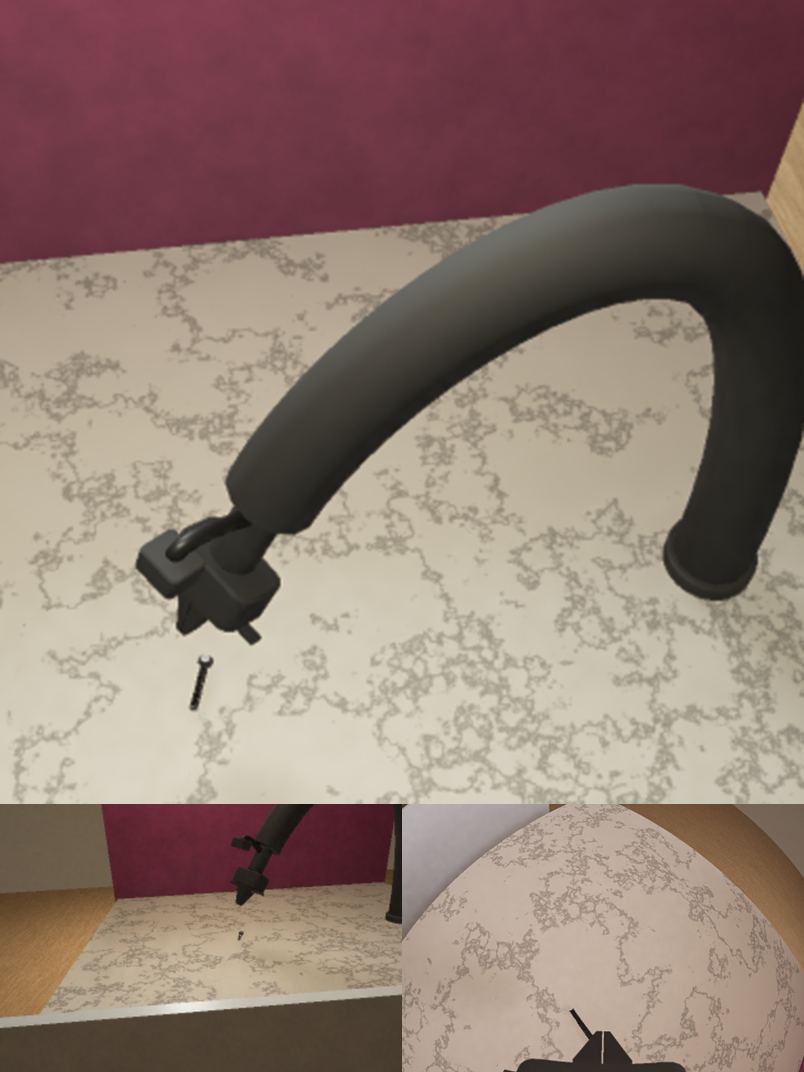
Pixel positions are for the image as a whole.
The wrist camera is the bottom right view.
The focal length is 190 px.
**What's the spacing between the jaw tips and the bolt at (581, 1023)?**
85 millimeters

